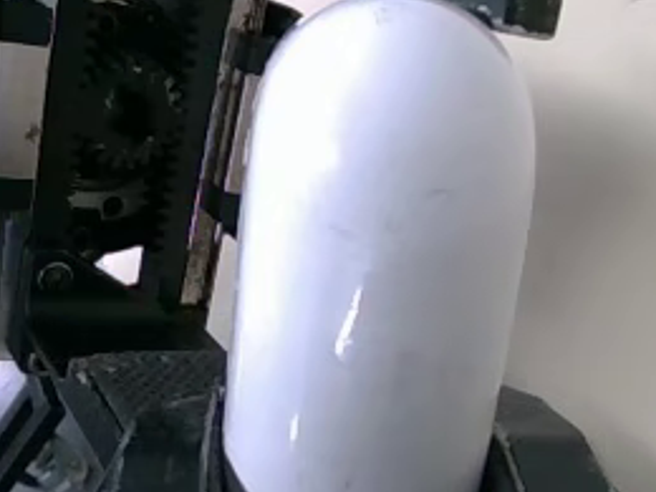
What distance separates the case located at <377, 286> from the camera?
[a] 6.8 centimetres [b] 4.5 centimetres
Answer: a
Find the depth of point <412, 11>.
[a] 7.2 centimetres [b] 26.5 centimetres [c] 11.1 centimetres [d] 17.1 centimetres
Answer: a
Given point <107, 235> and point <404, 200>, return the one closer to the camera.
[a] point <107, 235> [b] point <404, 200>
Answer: b
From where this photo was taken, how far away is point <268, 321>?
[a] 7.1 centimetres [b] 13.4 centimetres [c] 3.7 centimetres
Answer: a
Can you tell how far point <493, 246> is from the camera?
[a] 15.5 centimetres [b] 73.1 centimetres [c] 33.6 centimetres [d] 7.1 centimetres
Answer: d
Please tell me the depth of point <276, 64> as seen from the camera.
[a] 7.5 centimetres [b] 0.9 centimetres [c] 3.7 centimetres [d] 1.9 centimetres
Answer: a
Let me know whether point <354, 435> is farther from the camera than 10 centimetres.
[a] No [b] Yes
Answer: a
